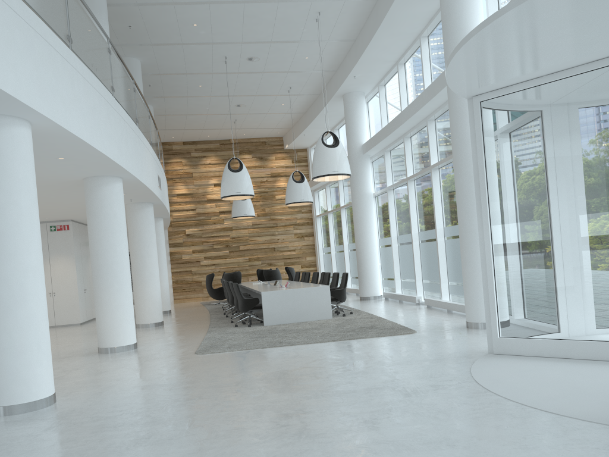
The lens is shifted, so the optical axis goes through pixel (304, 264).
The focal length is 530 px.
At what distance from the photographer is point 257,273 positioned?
20.9 m

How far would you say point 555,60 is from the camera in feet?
17.5

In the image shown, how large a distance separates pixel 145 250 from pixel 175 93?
563 centimetres

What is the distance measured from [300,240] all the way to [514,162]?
55.3 ft

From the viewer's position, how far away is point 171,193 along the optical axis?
862 inches

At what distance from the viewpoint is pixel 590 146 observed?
5553 millimetres

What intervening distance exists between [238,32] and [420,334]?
8226 millimetres

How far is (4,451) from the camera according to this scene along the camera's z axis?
4259 millimetres

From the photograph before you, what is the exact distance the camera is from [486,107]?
629 cm

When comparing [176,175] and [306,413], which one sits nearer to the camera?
[306,413]

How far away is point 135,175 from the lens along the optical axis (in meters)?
9.55

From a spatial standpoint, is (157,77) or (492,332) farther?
(157,77)

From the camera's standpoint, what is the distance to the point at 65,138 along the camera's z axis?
6581 mm

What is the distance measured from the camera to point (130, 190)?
11.0 m

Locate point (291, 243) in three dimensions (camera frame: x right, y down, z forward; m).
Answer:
(-0.55, -0.92, 22.72)

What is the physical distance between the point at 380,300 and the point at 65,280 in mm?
9211

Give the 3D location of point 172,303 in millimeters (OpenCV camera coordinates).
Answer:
(-5473, 1607, 21911)

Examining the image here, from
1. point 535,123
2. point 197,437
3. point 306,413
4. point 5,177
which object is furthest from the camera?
point 535,123

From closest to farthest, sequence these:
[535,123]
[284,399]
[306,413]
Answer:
[306,413] → [284,399] → [535,123]

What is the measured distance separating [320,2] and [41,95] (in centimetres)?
735

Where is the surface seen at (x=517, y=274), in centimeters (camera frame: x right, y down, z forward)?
(249, 10, 617)

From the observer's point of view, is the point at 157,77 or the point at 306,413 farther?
the point at 157,77

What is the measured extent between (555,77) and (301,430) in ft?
15.1
